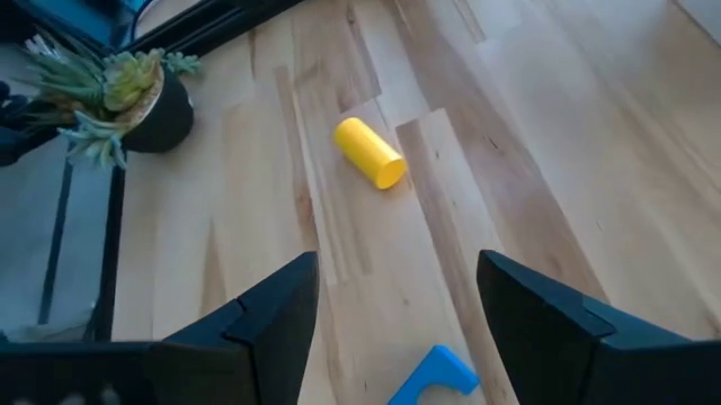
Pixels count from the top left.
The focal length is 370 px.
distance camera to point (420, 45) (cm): 34
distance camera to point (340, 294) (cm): 28
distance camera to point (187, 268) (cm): 34
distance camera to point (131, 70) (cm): 35
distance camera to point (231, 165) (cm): 37
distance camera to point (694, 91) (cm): 24
